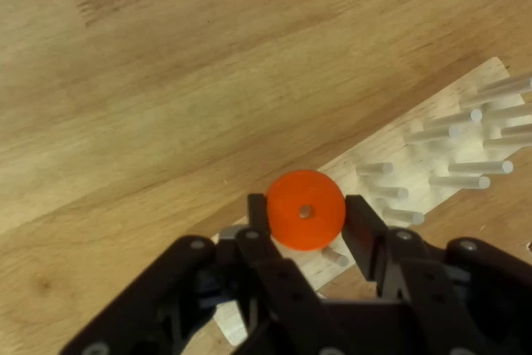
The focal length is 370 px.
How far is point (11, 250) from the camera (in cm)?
18.2
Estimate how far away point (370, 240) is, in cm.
13.5
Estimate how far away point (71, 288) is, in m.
0.186
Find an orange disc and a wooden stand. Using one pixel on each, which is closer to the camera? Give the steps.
Orange disc: pixel (286, 230), depth: about 16.3 cm
Wooden stand: pixel (416, 160), depth: about 20.3 cm
Comparison: 16.3 < 20.3
Answer: orange disc
